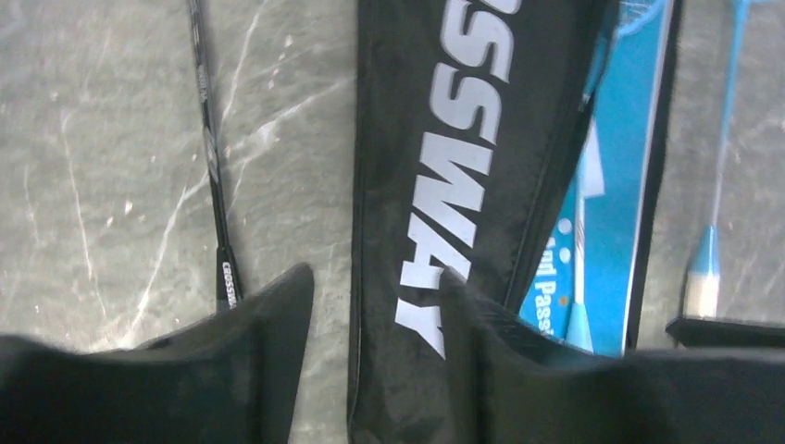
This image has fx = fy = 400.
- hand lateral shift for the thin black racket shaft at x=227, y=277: 102mm to the left
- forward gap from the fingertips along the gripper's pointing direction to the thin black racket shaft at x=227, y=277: 56mm
